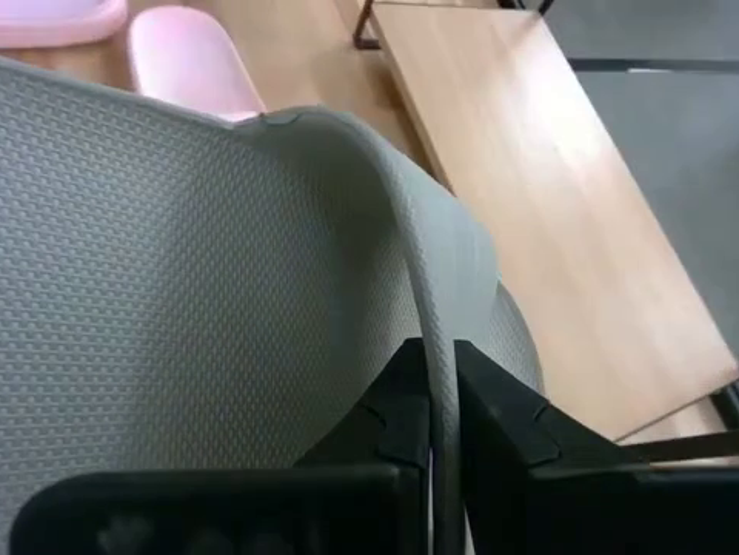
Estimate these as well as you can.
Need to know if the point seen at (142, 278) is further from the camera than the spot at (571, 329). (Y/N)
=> N
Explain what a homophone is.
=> A homophone is a word that sounds the same as another word but has a different meaning, such as "pair" and "pear".
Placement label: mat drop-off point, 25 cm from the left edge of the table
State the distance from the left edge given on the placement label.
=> 25 cm
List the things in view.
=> Grey textured sheet, black gripper, wooden board, pink objects
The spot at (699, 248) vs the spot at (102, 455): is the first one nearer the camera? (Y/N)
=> N
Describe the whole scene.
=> A black gripper holds the edge of a flexible grey sheet with a woven-looking texture, which curves up and fills much of the view. Behind it are a light wooden board with dark metal supports and two pink objects on a wood-toned surface. A plain grey area is visible at the upper right.
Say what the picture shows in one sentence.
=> The picture shows a black gripper pinching a bendy, textured grey sheet near a light wooden board and some pink objects.
